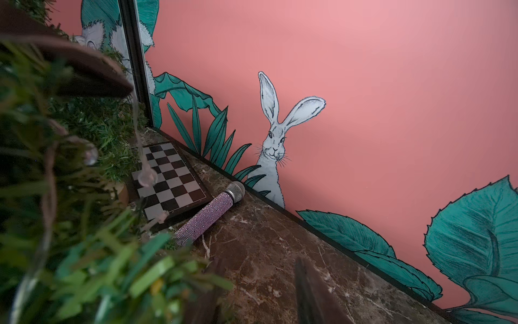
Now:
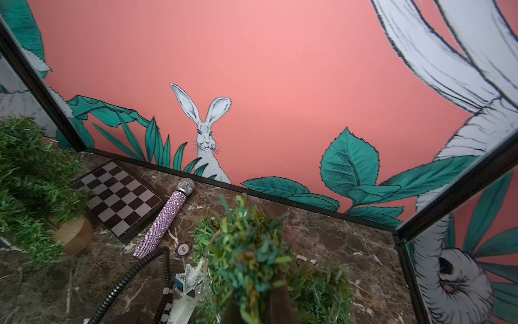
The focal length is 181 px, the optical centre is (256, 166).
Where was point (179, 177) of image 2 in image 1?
[229, 180]
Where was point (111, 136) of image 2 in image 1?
[178, 120]
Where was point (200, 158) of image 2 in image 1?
[259, 166]
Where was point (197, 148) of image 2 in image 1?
[259, 153]
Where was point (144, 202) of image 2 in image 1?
[187, 192]
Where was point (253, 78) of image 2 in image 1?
[368, 78]
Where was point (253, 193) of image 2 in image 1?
[311, 230]
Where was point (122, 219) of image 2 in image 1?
[159, 203]
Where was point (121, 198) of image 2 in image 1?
[166, 180]
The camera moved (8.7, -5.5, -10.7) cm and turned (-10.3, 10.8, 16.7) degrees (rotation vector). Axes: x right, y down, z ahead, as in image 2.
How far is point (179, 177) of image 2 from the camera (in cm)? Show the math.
In image 1: (229, 180)
Lens distortion: small
With the camera's turn undone = (229, 180) rotated by (10.3, -10.8, -16.7) degrees = (194, 160)
Disparity in y = 160 - 177 = -17 px
Pixels from centre = 160 - 166 = -6 px
Depth = (focal length * move down - pixels from centre * move ahead) / disparity = (181 * (-5.5) - (-6) * (-10.7)) / (-17) = (-995.5 - 64.2) / (-17) = -1059.7 / (-17) = 62.3 cm
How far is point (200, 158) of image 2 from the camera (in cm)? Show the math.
In image 1: (259, 166)
Lens distortion: small
With the camera's turn undone = (259, 166) rotated by (10.3, -10.8, -16.7) degrees = (220, 137)
Disparity in y = 137 - 158 = -21 px
Pixels from centre = 137 - 166 = -29 px
Depth = (focal length * move down - pixels from centre * move ahead) / disparity = (181 * (-5.5) - (-29) * (-10.7)) / (-21) = (-995.5 - 310.3) / (-21) = -1305.8 / (-21) = 62.2 cm
